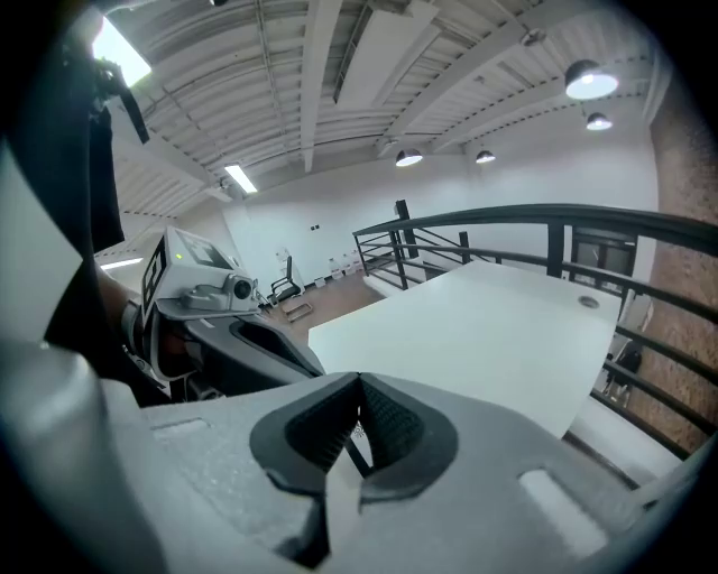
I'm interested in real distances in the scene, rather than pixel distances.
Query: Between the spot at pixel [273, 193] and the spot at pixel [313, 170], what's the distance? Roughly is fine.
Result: 1.0 m
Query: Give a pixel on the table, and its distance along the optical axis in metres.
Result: [494, 326], 0.3 m
